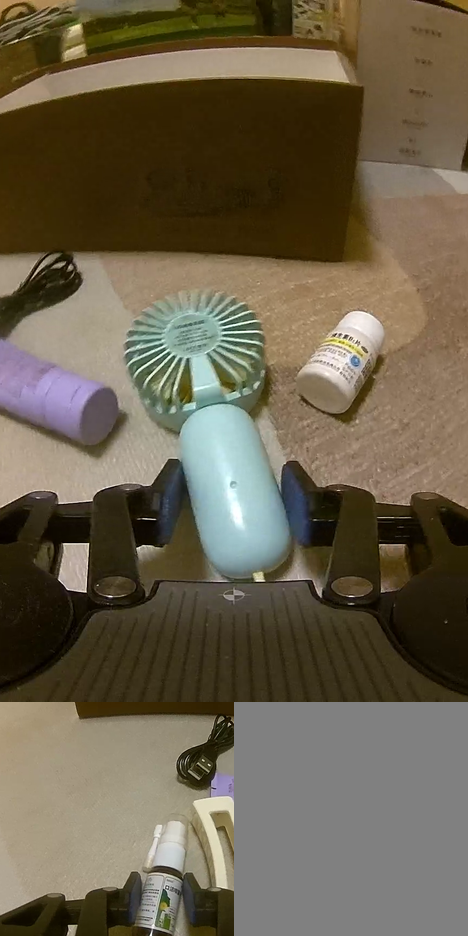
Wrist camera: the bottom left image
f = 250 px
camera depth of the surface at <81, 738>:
252 mm.
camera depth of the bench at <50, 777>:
229 mm.
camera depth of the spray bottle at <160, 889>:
134 mm.
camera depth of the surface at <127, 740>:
242 mm.
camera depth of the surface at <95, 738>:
249 mm.
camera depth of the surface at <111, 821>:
199 mm.
